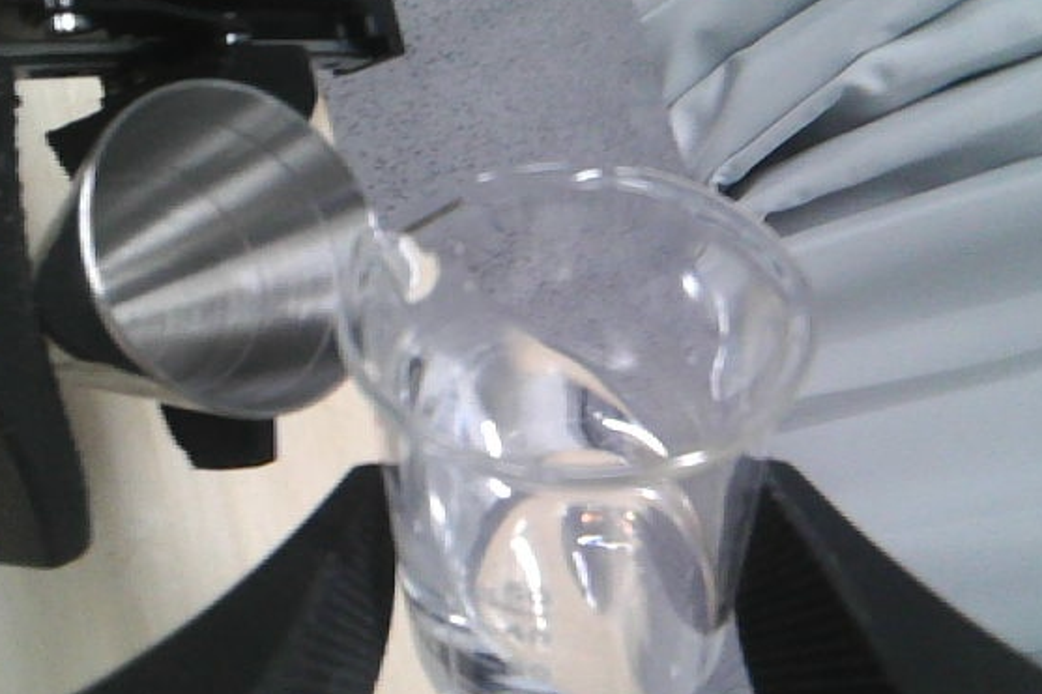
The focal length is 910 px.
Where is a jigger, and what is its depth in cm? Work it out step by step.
Location: (208, 217)
Edge pixels: (173, 403), (241, 85)
Apparent size = √((241 - 173)² + (403 - 85)²) = 325 px
Real size ≈ 4.3 cm
Distance from the camera = focal length × real size / apparent size = 910 × 4.3 / 325 = 12.0 cm
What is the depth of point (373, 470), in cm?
11.2
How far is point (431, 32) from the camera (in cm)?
44.7
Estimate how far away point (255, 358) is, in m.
0.131
